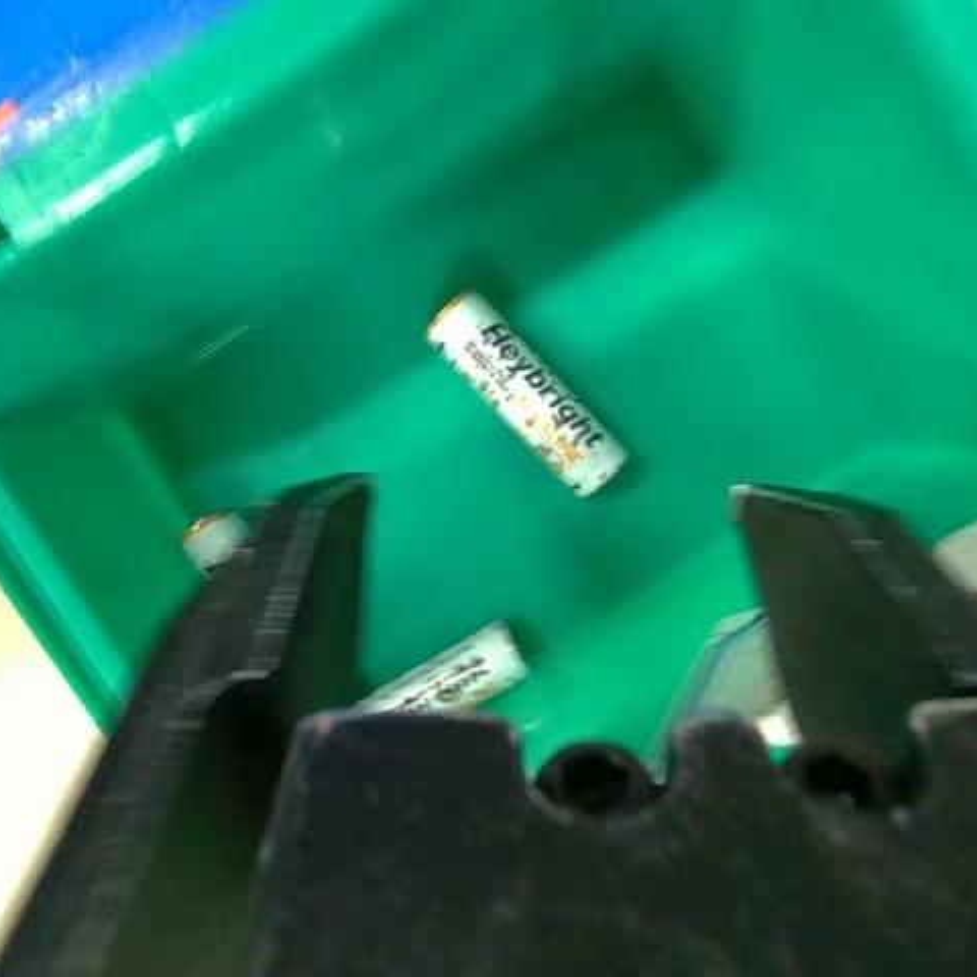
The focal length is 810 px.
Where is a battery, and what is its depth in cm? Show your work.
Position in the image: (471, 334)
Opposite edges: (444, 308), (607, 479)
Size in pixels = √((607 - 444)² + (479 - 308)²) = 236 px
Real size ≈ 5.1 cm
Depth = focal length × real size / size in pixels = 810 × 5.1 / 236 = 17.5 cm
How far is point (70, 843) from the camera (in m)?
0.060
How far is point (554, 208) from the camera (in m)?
0.177
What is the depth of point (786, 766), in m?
0.062
